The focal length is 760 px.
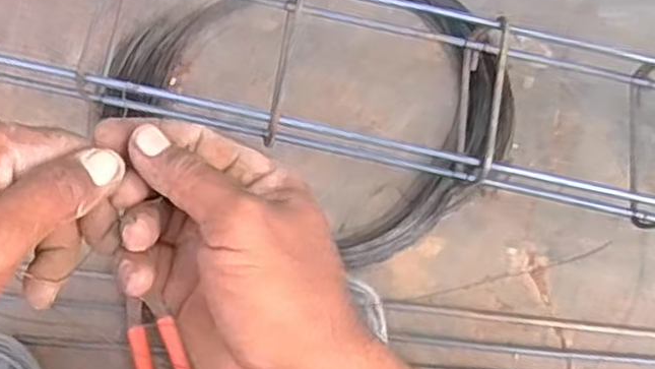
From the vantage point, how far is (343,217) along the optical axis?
79.9cm

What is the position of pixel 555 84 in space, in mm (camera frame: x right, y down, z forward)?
(251, -113, 866)

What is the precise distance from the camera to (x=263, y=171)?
35.5 centimetres

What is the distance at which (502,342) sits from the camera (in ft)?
2.593

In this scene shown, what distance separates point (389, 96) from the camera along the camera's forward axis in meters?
0.838

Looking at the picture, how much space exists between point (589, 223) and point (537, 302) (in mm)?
100

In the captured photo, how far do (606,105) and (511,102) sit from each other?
103 mm

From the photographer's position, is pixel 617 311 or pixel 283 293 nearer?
pixel 283 293

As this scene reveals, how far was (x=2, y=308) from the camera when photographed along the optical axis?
730 millimetres

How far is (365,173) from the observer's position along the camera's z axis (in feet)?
2.659

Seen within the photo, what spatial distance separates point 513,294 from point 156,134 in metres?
0.543

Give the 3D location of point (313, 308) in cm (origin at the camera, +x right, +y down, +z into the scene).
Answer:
(-0.7, 5.0, 31.8)

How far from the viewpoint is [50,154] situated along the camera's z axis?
321 mm

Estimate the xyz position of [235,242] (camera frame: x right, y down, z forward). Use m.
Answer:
(-0.038, 0.023, 0.309)

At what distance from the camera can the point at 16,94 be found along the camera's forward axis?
806 mm

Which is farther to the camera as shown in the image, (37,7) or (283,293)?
(37,7)

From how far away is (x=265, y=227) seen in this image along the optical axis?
315 mm

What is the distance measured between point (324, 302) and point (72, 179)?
116 millimetres

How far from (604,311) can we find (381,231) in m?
0.229

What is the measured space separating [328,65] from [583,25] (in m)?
0.298

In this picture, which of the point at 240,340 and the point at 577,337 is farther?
the point at 577,337
